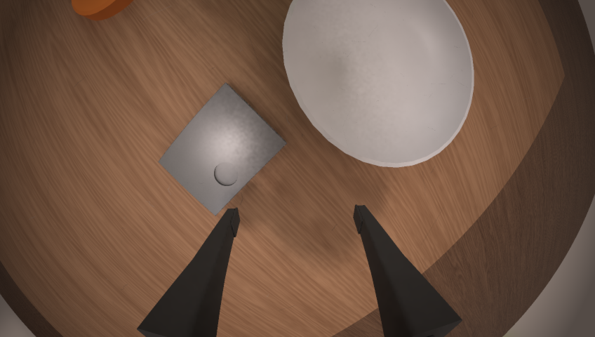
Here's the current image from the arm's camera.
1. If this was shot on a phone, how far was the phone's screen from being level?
15°.
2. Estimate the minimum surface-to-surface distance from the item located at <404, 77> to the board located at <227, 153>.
2.8 cm.
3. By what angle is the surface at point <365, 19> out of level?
0°.
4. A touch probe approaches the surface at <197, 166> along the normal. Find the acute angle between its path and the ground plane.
90°.
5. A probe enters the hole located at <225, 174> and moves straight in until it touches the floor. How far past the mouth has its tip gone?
0.3 cm.
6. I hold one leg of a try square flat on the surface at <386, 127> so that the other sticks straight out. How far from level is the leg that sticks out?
59°.
